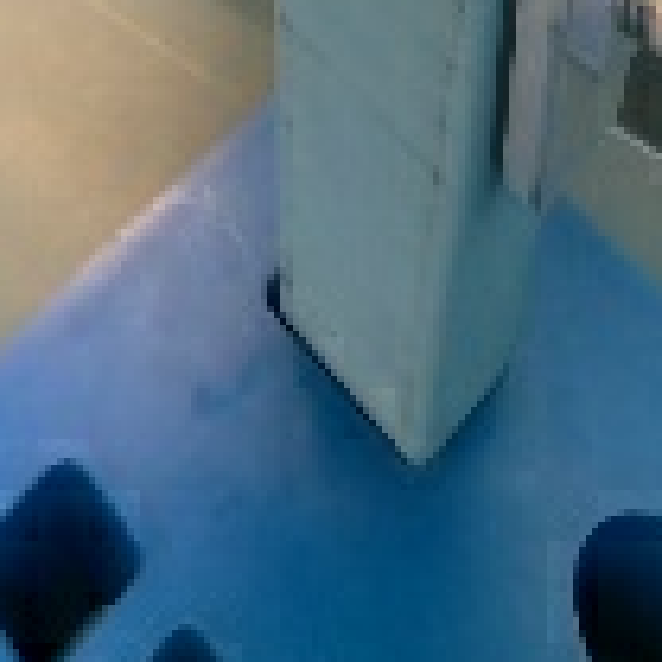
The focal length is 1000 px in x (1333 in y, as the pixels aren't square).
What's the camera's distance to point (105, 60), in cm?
That's 29.1 cm.

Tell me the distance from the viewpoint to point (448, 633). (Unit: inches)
Point (448, 633) sits about 6.7 in away.

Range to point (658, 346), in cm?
Looks like 19.4 cm.

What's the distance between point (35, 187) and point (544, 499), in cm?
That's roughly 15.8 cm.

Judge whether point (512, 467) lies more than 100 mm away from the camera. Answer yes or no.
yes

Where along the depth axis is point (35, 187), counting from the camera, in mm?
It's 270 mm away.

